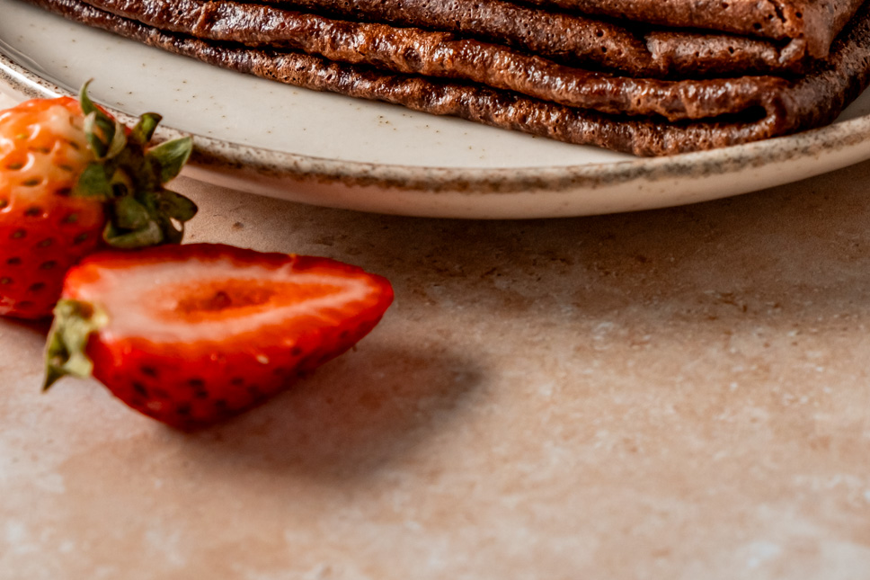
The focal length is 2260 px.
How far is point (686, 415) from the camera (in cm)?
28.3
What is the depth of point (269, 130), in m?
0.316
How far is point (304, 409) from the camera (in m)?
0.285
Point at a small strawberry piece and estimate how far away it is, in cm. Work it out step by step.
Position in the image: (208, 325)
Edge pixels: (48, 341), (386, 308)
Apparent size = sqrt((386 - 48)^2 + (341 - 308)^2) = 340 px
True size ≈ 4.1 cm
Distance from the camera = focal length * true size / apparent size = 2260 * 4.1 / 340 = 27.3 cm
